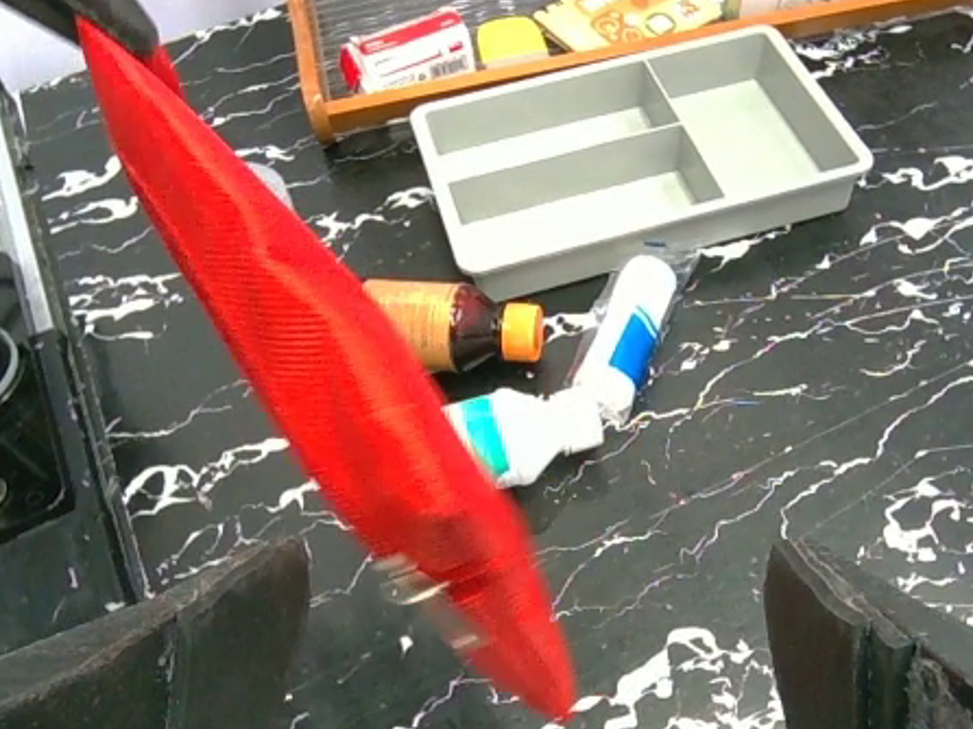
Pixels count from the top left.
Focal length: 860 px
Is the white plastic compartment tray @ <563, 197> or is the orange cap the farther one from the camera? For the white plastic compartment tray @ <563, 197> versus the orange cap, the deeper object is the white plastic compartment tray.
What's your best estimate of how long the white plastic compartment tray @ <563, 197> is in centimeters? The longest measurement of the white plastic compartment tray @ <563, 197> is around 23.4 cm.
